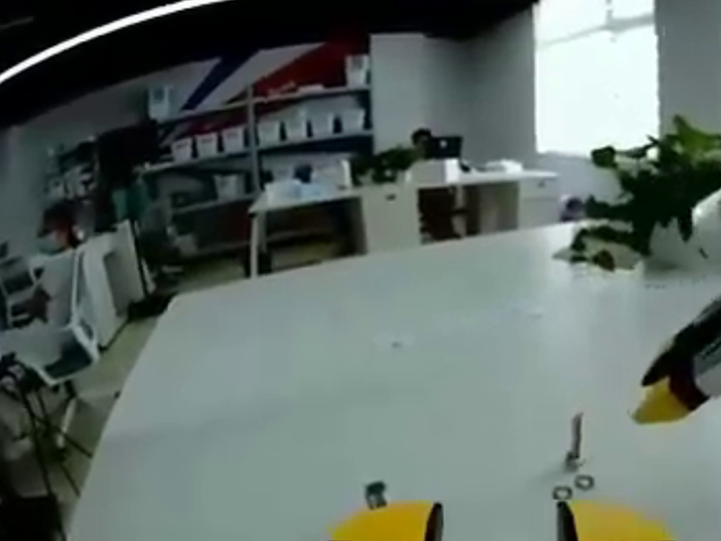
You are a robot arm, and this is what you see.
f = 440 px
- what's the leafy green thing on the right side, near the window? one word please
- plant
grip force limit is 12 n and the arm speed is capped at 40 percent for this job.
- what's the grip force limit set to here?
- the grip force limit is 12 n.
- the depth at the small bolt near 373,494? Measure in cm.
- About 30.1cm
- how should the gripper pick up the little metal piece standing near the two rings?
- close the fingertips gently around its sides and lift it straight up so it doesn't tip over.
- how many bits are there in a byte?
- eight bits
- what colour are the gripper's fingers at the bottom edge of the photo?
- yellow and black
